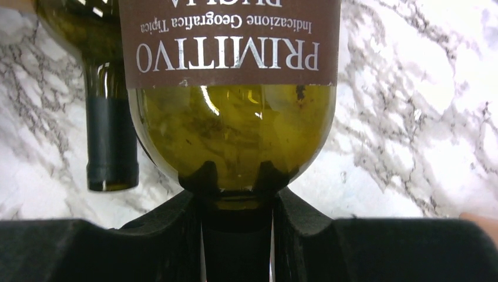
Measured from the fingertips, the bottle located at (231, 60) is 9 cm away.
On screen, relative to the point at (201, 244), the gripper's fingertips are higher.
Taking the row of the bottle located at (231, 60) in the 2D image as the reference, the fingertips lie below it.
